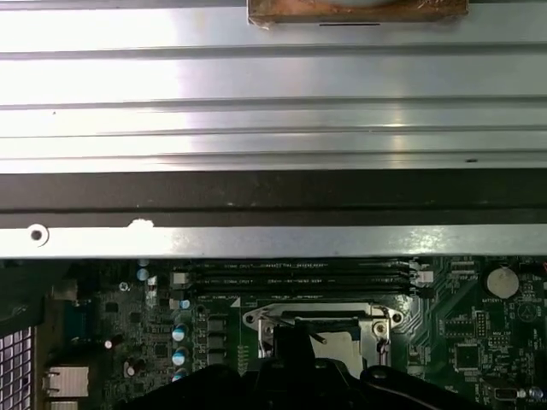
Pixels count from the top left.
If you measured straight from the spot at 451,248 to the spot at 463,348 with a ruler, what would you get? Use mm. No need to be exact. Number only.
187

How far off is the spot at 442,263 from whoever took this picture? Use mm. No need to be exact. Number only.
218

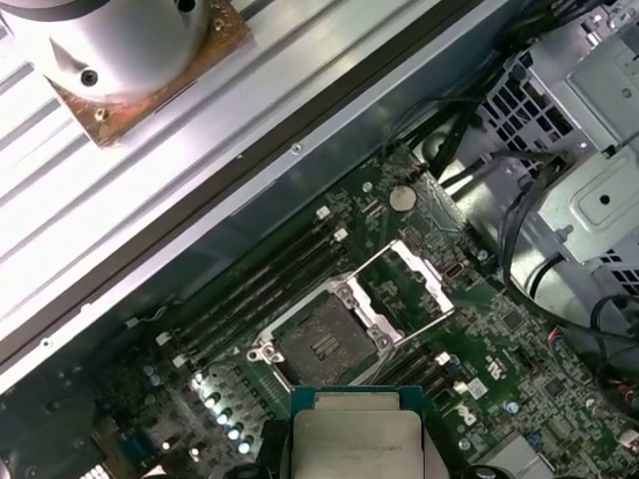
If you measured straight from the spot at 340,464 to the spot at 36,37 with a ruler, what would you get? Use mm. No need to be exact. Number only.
334

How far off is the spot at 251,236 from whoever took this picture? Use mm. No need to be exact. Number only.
323

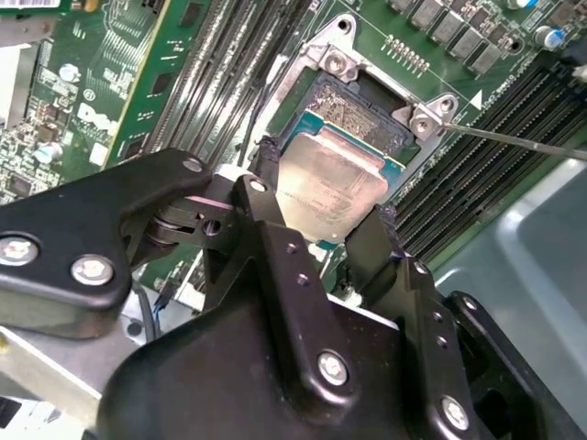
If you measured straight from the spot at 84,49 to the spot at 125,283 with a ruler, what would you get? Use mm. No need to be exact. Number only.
142

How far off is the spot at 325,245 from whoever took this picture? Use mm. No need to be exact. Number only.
164

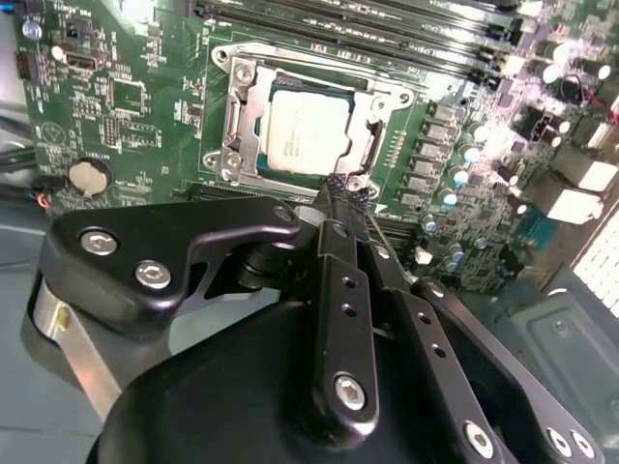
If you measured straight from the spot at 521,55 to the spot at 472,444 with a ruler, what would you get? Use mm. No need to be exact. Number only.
176

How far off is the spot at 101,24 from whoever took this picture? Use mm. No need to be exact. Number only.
177

